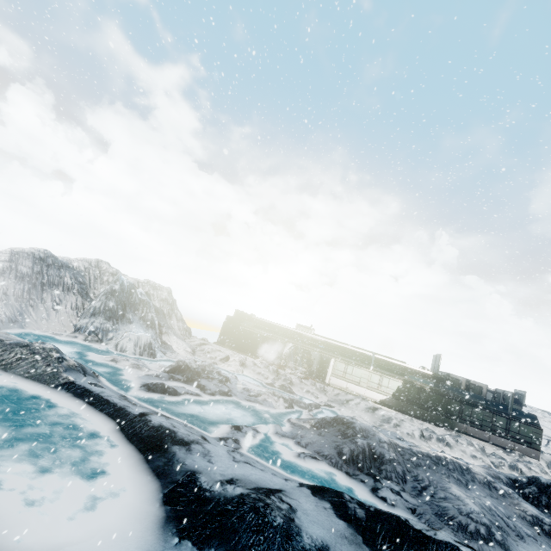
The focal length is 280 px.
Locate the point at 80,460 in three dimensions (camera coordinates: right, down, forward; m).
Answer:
(-5.38, 5.10, 7.61)

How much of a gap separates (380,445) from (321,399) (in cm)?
1232

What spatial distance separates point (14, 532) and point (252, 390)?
15278 millimetres

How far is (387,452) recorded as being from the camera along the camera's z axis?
1267 cm

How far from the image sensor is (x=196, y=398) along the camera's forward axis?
15.1 meters

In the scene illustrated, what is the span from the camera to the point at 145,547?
17.7 ft

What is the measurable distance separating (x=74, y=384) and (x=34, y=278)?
1367 cm

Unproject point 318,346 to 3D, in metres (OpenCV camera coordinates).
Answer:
(5.95, 9.72, 37.72)

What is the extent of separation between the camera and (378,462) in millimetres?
12125

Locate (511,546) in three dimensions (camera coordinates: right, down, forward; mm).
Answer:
(8149, 9337, 9500)

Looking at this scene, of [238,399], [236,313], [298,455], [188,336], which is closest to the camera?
[298,455]

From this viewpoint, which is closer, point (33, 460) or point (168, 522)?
point (168, 522)

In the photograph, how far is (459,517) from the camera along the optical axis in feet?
31.8

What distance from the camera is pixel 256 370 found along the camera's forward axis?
1061 inches

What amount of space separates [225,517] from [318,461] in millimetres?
6979

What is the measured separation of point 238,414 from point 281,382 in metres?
11.2

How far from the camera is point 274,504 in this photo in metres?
6.87

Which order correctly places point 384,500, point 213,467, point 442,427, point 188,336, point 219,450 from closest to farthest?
point 213,467
point 219,450
point 384,500
point 442,427
point 188,336

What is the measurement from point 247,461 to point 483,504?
10.2 metres

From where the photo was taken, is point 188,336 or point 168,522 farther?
point 188,336

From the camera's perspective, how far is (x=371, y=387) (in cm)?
2816

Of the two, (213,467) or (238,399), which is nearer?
(213,467)

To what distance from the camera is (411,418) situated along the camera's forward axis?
2523 cm
